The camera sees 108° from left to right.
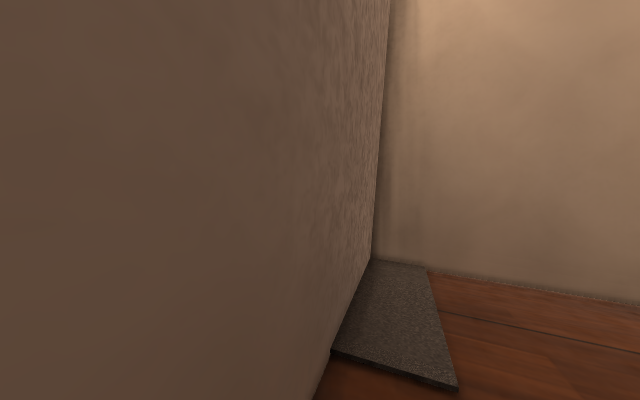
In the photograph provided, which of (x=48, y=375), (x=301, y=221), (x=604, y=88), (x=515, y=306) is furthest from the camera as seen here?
(x=604, y=88)

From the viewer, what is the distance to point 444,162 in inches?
44.28

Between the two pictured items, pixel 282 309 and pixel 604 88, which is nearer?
pixel 282 309

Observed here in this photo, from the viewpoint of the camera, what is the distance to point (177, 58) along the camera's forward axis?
137 millimetres

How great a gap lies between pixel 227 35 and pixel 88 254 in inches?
6.46

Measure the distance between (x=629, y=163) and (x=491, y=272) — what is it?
2.153 feet

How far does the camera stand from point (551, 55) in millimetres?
971

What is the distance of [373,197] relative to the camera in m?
1.18

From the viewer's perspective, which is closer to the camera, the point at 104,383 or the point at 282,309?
the point at 104,383

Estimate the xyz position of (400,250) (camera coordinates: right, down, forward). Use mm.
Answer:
(419, 263, 1216)

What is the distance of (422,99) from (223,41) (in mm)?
1187

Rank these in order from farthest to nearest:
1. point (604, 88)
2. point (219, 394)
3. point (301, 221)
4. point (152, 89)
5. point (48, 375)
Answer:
point (604, 88), point (301, 221), point (219, 394), point (152, 89), point (48, 375)

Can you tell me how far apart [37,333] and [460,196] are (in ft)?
4.22

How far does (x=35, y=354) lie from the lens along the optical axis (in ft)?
0.30

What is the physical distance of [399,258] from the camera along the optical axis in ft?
4.00

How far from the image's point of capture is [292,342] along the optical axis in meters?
0.34

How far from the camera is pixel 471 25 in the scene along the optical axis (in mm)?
1056

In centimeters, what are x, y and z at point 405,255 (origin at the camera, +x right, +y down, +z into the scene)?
(44.3, 28.8, 121.0)

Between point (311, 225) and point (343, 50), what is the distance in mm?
350

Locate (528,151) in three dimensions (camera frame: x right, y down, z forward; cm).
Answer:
(90.7, -21.1, 101.5)

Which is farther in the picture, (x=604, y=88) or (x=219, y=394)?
(x=604, y=88)

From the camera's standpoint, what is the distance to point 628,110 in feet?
2.97

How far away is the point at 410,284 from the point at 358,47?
863 mm
